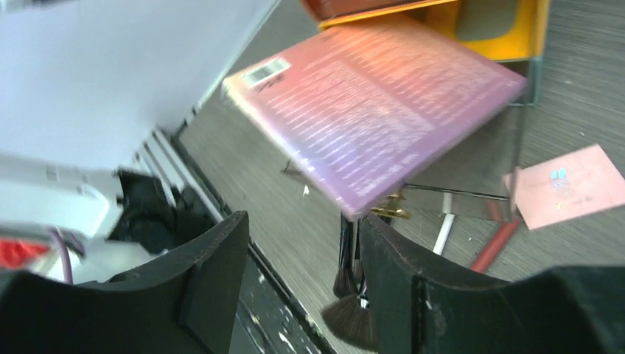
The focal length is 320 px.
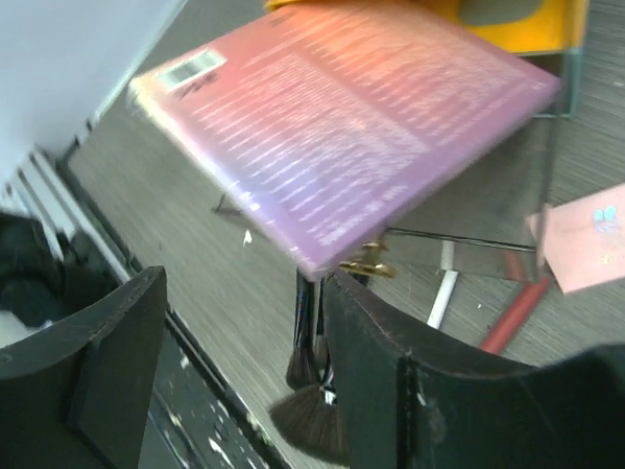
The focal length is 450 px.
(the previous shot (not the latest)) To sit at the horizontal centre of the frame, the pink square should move left.
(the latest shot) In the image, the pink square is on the right.
